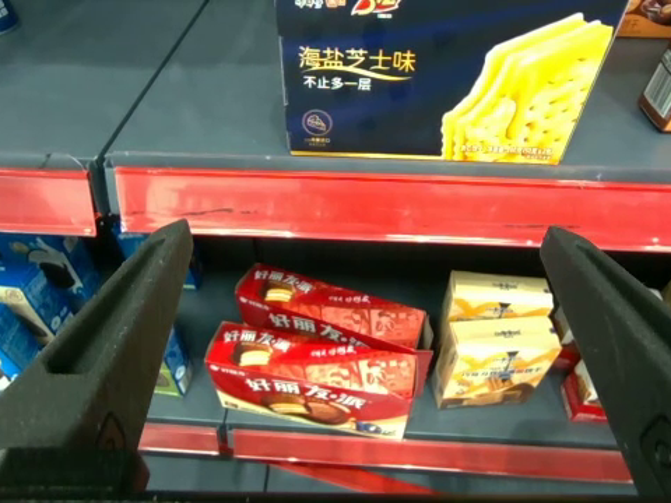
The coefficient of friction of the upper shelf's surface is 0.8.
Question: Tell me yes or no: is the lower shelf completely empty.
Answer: No, it holds several boxes.

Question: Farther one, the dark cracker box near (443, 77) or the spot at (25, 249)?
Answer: spot at (25, 249)

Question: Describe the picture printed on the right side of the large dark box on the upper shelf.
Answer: It shows a stack of yellow crackers dotted with small holes.

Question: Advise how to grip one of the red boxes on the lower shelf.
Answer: Grip it gently so the carton isn't crushed.

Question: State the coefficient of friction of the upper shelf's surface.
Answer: The upper shelf's surface has a coefficient of friction of 0.8.

